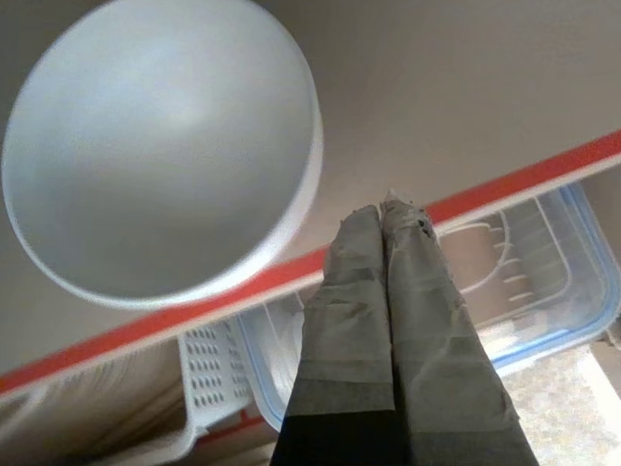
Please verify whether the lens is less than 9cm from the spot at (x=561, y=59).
no
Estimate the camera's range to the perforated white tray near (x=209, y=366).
51.4cm
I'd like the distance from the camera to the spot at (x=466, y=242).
46.2cm
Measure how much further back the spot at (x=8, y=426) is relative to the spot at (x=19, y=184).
14.4cm
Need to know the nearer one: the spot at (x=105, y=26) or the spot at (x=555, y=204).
the spot at (x=105, y=26)
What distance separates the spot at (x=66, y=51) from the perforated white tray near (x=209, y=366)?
37.2cm
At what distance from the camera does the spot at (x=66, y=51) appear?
20.7cm
